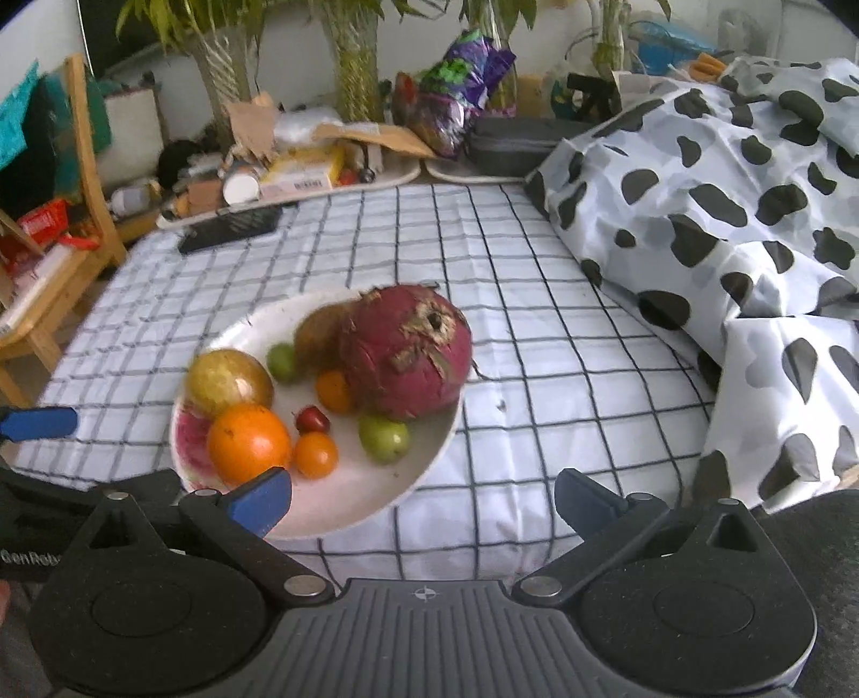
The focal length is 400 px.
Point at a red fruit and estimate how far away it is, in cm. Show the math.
Position in the image: (403, 342)
Opposite edges: (406, 285), (406, 419)
Size in pixels = 419 − 285 = 134 px
True size ≈ 7.0 cm
Depth = focal length × true size ÷ size in pixels = 400 × 7.0 ÷ 134 = 20.9 cm
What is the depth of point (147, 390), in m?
0.300
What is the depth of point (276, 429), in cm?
21.4
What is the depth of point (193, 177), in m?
0.529
